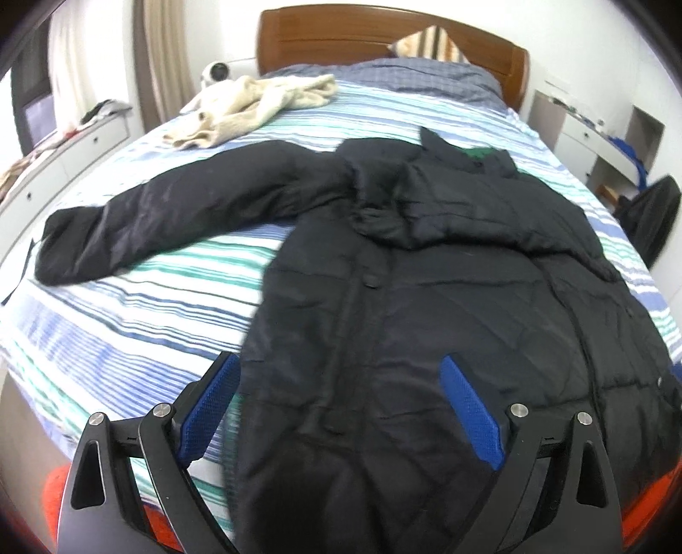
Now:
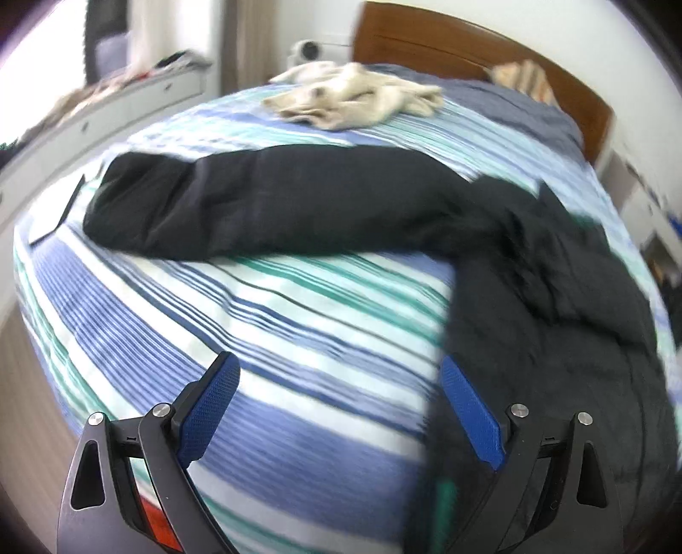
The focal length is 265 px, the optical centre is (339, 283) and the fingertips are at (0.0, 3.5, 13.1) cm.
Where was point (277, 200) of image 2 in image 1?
[149, 217]
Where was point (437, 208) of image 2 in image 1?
[271, 182]
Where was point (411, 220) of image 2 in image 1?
[242, 199]
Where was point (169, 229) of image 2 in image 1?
[86, 259]
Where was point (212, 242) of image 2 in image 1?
[112, 260]
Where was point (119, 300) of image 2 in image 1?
[61, 316]
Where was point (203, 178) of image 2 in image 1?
[106, 216]
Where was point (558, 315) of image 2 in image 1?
[417, 240]
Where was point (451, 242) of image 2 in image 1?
[291, 206]
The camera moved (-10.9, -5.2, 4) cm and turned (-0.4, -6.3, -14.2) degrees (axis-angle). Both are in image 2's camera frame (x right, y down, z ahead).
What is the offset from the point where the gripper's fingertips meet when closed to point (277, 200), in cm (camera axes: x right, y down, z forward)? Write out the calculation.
In image 1: (149, 217)
Lens distortion: too large to triangulate
Estimated depth ≈ 21.4 cm
Right of the camera ≈ -5.3 cm
Down from the camera ≈ -7.2 cm
From the fingertips = (right, down, depth) − fingertips = (-5.3, -7.2, 21.4) − (0.0, 3.5, 13.1) = (-5.3, -10.7, 8.3) cm
Would the fingertips close on that exact spot? no
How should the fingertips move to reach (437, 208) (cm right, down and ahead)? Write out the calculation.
In image 1: (271, 182)
Lens distortion: too large to triangulate
Estimated depth ≈ 23.2 cm
Right of the camera ≈ 9.3 cm
Down from the camera ≈ -7.1 cm
From the fingertips = (right, down, depth) − fingertips = (9.3, -7.1, 23.2) − (0.0, 3.5, 13.1) = (9.3, -10.6, 10.1) cm
Would the fingertips close on that exact spot? no
